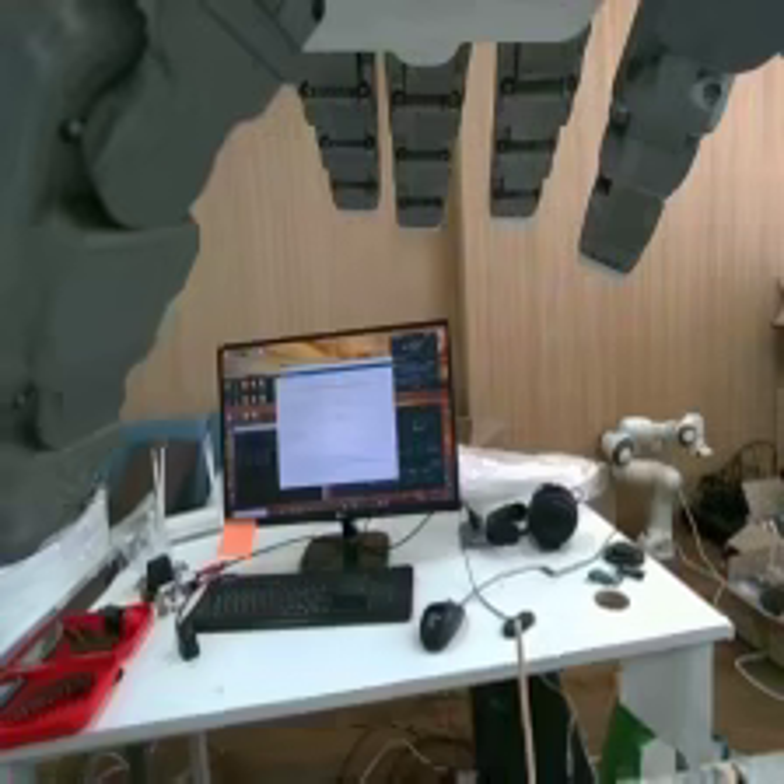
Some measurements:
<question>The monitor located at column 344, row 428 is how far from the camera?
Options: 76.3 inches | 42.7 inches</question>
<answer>42.7 inches</answer>
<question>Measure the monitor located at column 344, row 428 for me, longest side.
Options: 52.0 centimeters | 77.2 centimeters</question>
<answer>52.0 centimeters</answer>
